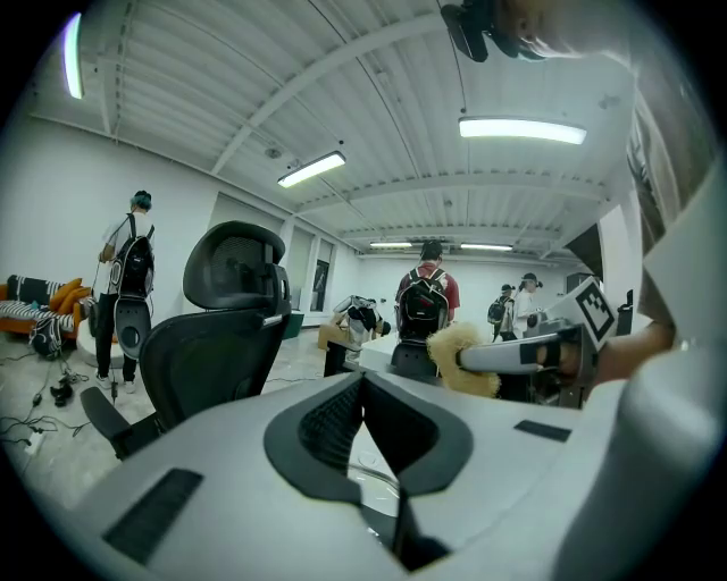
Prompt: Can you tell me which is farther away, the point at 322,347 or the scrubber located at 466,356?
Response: The point at 322,347.

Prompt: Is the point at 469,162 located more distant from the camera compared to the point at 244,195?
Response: No.

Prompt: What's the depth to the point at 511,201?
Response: 2.14 m.

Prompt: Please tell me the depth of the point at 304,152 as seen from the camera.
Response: 1.95 m.

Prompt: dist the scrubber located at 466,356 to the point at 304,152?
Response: 2.81 m.

